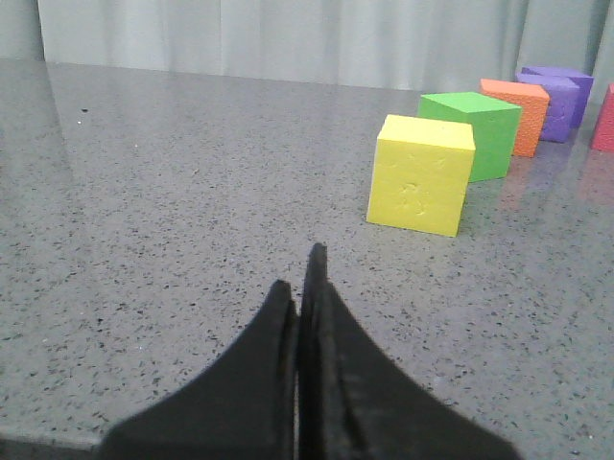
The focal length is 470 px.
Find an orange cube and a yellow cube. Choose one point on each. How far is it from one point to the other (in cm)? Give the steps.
Orange cube: at (531, 98), depth ~ 44.0 cm
Yellow cube: at (423, 163), depth ~ 29.6 cm
Difference across the image ~ 15.4 cm
Depth difference = 44.0 - 29.6 = 14.4 cm
Distance = sqrt(difference across the image**2 + depth difference**2) = sqrt(15.4**2 + 14.4**2) = 21.1 cm
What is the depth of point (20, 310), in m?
0.226
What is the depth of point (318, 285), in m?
0.115
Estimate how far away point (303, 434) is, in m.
0.096
